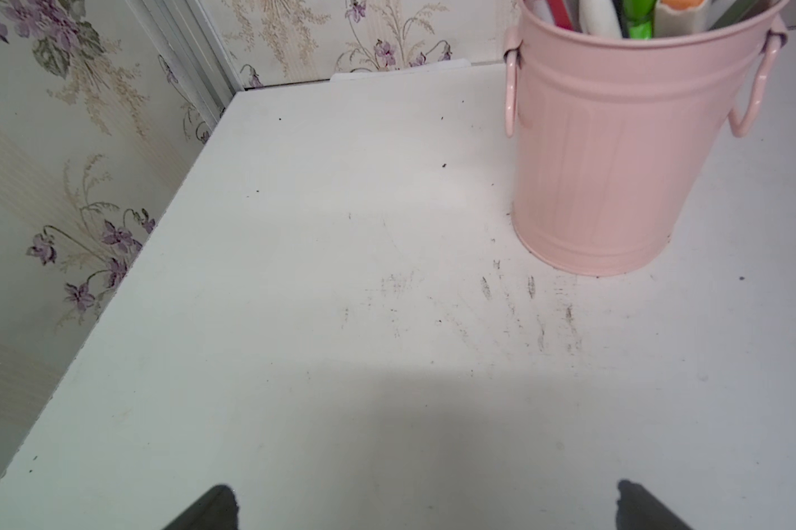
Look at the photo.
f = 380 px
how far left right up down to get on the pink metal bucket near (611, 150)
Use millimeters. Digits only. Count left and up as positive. -72, 66
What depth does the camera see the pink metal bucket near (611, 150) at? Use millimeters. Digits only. 152
